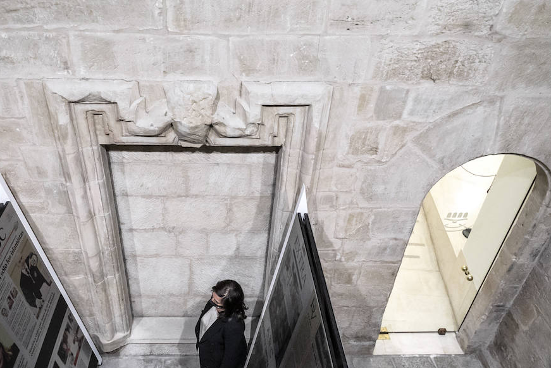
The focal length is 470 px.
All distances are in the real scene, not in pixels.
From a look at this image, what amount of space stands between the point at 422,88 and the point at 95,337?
3135mm

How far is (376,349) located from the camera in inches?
171

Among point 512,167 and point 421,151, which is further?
point 512,167

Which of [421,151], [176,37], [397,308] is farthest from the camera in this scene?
[397,308]

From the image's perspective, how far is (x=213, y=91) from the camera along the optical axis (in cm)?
255

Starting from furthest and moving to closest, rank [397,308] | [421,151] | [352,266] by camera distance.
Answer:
[397,308] > [352,266] > [421,151]

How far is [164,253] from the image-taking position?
11.8 ft

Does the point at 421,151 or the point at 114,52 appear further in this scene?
the point at 421,151

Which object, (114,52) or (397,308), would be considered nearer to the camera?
(114,52)

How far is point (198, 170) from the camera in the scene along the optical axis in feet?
10.4

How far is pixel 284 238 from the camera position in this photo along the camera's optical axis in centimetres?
319

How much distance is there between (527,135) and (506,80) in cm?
46

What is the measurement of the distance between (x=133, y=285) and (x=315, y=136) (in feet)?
6.89

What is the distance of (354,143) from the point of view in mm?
2887

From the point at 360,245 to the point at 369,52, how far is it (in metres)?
1.44

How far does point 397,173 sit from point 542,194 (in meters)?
1.14

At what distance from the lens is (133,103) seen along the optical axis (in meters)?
2.53

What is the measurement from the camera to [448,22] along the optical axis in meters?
2.53

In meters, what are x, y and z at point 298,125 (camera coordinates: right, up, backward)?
(0.13, 0.34, -2.77)

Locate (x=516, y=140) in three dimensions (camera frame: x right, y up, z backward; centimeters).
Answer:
(146, 26, -303)

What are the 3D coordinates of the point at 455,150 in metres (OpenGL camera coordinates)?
(1.10, 0.20, -3.02)

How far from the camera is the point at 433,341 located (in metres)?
4.49

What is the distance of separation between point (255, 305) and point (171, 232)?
3.62 ft
